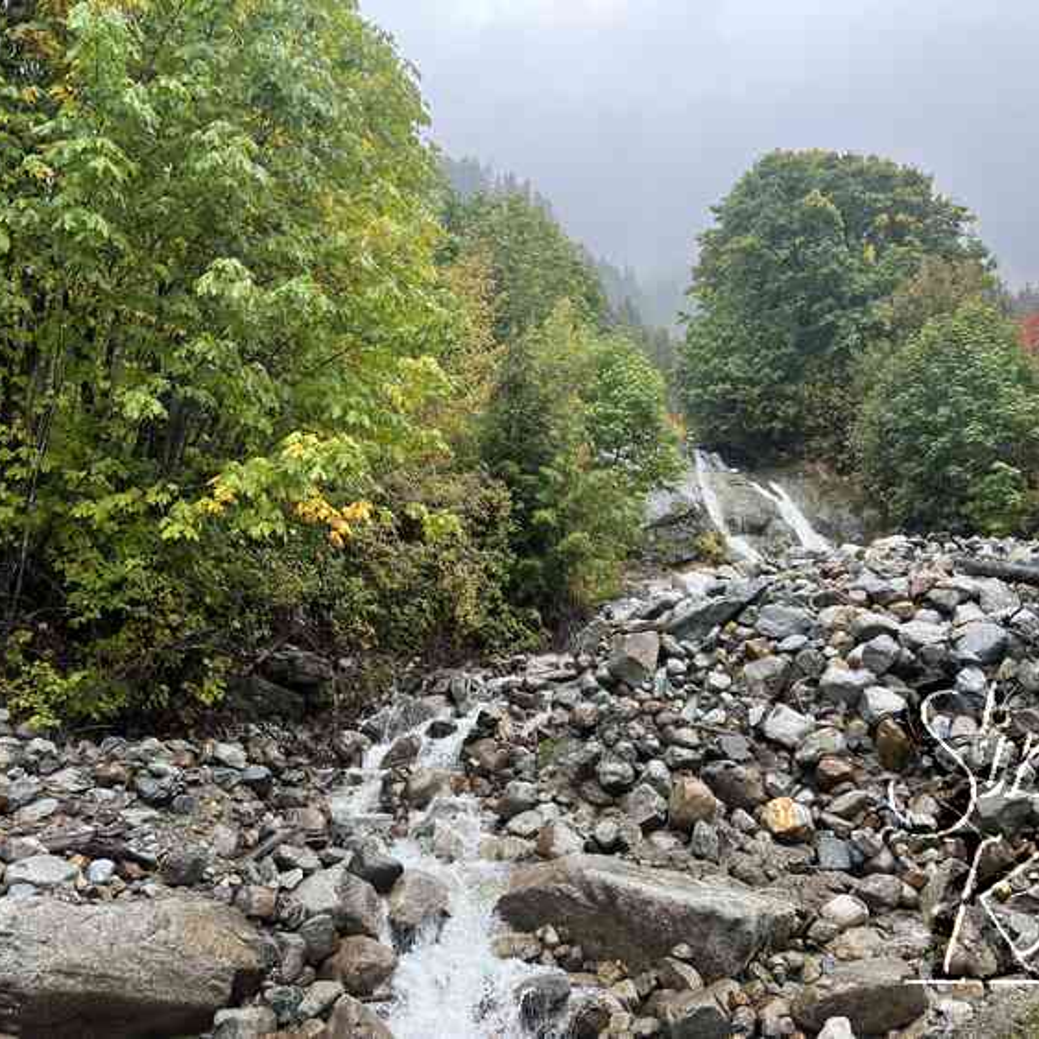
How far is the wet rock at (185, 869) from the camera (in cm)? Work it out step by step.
Endpoints: (160, 866), (209, 866)
Physical size ≈ 33.4 cm
Apparent size = 209 - 160 = 49 px
Focal length ≈ 770 px
Depth = focal length × physical size / apparent size = 770 × 33.4 / 49 = 524.9 cm
